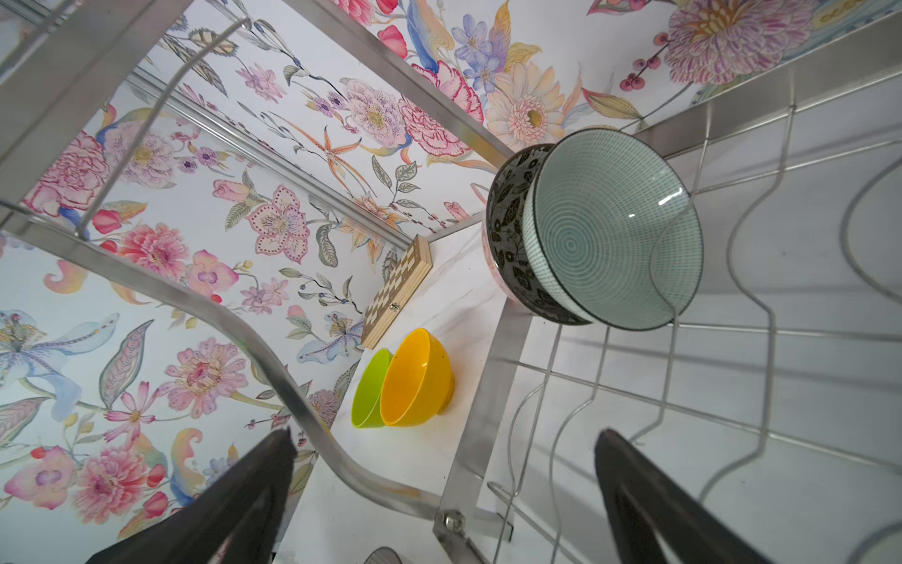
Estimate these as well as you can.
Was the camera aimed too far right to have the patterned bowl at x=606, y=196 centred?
no

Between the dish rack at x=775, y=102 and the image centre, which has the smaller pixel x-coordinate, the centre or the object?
the centre

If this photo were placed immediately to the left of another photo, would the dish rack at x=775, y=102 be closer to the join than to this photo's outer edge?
yes

